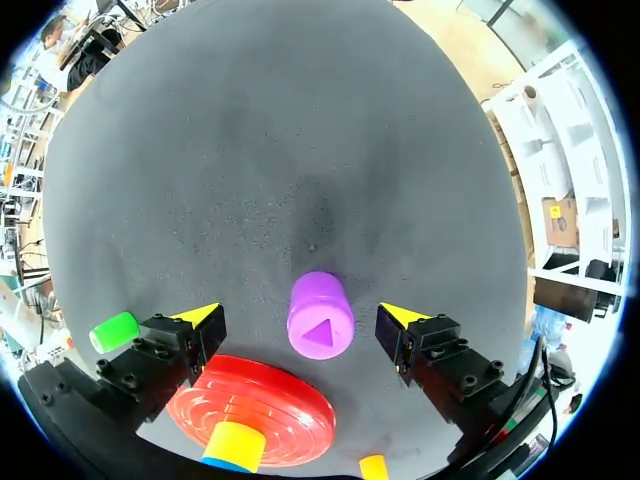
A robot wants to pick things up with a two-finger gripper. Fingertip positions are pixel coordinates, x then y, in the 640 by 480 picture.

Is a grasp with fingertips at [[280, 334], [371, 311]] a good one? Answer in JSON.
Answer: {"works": true}

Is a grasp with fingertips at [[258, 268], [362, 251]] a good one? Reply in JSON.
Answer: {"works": false, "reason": "slips"}

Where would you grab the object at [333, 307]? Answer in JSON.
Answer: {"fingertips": [[275, 307], [365, 302]]}

